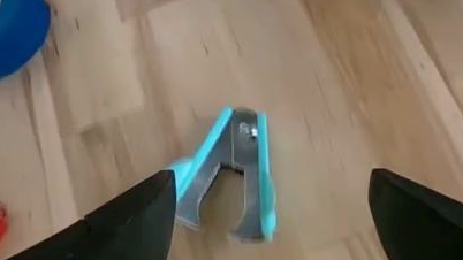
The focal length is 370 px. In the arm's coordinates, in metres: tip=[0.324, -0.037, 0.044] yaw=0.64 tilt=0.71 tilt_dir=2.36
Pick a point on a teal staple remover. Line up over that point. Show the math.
Teal staple remover: pixel (234, 148)
Spot straight below the gripper: (283, 205)
Gap right in the picture ≈ -0.019 m
Gap up in the picture ≈ 0.022 m
Picture right, in the arm's axes = (cos(yaw), sin(yaw)) = (cos(0.64), sin(0.64)) = (0.802, 0.597)
Picture up, in the arm's axes = (-sin(yaw), cos(yaw)) = (-0.597, 0.802)
Move = gap right · picture right + gap up · picture up = -0.019 · (0.802, 0.597) + 0.022 · (-0.597, 0.802) = (-0.028, 0.006) m
New position = tip + move = (0.324, -0.037) + (-0.028, 0.006) = (0.296, -0.031) m
Length of the move = √((-0.028)² + 0.006²) = 0.029 m
Lined up to begin with (within 0.02 m)? 0.029 ≥ 0.02, so no
